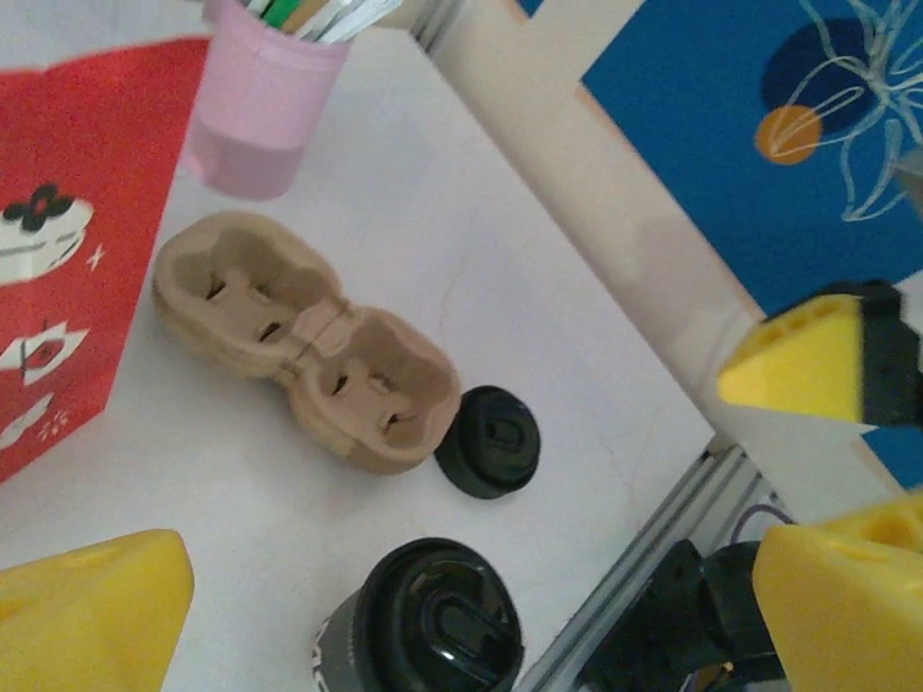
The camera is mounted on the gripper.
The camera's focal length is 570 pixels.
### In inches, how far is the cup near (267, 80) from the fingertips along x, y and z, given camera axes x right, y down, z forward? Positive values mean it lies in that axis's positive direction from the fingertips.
(-5.5, -8.8, 12.1)

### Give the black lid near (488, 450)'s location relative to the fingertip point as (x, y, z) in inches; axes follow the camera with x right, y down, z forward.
(0.7, 1.8, 13.4)

